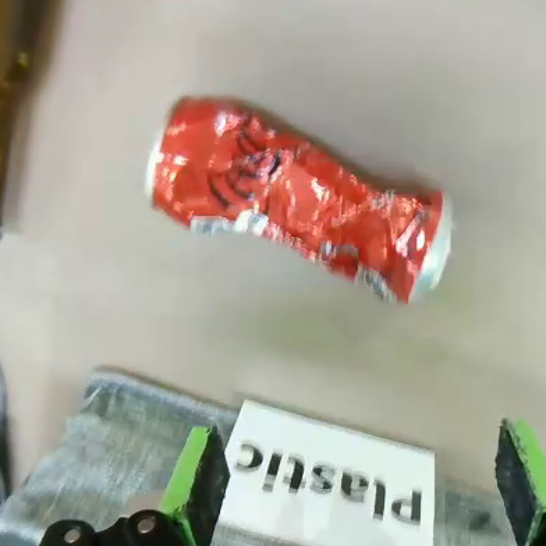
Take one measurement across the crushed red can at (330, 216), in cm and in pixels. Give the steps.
Real size ~ 12.4 cm
Edges: (159, 141), (443, 267)
Size in the image = sqrt((443 - 159)**2 + (267 - 141)**2) = 311 px
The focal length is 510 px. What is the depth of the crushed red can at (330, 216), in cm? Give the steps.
Distance = focal length * real size / size in the image = 510 * 12.4 / 311 = 20.3 cm
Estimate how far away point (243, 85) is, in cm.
22.1
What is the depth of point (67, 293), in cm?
25.5
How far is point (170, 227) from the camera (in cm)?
24.2
